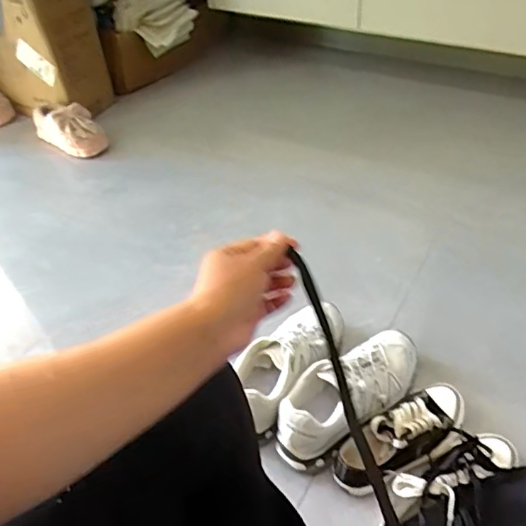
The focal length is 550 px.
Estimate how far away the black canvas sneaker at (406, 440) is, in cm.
87.2
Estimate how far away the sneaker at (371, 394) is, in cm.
91.1
